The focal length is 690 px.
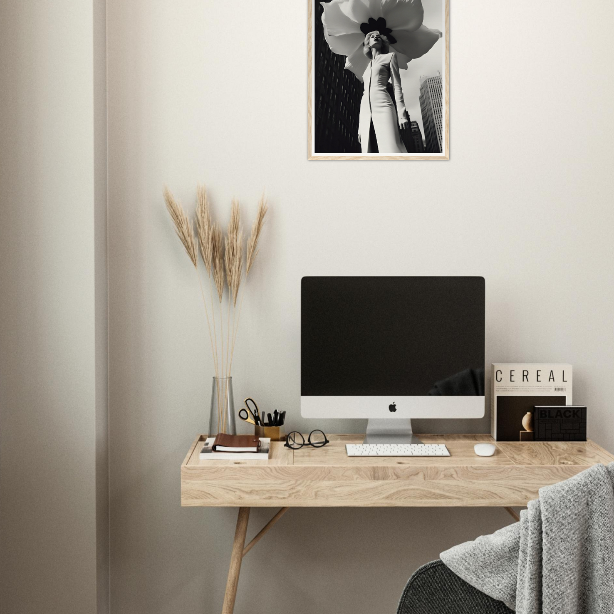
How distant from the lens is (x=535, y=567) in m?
1.37

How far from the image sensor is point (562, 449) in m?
2.05

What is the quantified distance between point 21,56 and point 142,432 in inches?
47.8

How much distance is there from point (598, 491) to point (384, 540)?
41.2 inches

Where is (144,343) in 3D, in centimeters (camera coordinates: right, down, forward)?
(-53, 12, 224)

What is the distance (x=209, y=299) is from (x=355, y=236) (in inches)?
20.2

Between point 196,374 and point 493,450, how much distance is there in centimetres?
94

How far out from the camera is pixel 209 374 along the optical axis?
2.24 metres

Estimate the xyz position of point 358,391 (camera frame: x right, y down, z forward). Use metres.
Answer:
(0.15, 0.25, 2.06)

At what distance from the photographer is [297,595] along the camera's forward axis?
7.50 ft

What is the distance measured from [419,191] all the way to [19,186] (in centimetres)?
123

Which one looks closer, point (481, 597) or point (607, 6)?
point (481, 597)

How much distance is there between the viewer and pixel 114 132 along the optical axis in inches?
86.4

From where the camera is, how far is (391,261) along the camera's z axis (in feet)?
7.30

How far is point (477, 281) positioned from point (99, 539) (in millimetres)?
1386

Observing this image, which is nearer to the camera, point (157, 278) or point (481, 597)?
point (481, 597)

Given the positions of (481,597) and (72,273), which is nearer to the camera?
(481,597)

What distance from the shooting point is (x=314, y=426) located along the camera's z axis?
2.25 meters

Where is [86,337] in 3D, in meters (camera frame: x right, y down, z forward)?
(-0.66, 0.09, 2.07)

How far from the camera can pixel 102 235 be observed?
7.11 feet

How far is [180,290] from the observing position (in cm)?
223
